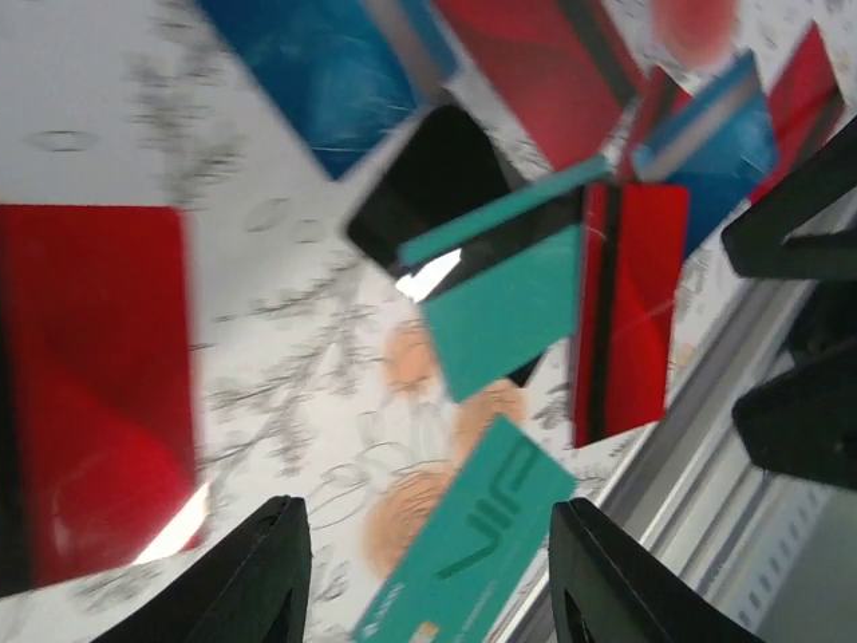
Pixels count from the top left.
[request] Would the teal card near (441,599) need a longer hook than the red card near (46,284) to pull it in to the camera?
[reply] yes
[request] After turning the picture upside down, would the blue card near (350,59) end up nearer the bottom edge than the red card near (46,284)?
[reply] yes
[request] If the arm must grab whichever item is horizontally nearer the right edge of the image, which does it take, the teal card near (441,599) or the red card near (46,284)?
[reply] the teal card
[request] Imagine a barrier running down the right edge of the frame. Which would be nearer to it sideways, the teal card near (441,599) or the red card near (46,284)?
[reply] the teal card
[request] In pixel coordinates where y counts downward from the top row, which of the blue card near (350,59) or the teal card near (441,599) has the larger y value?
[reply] the teal card
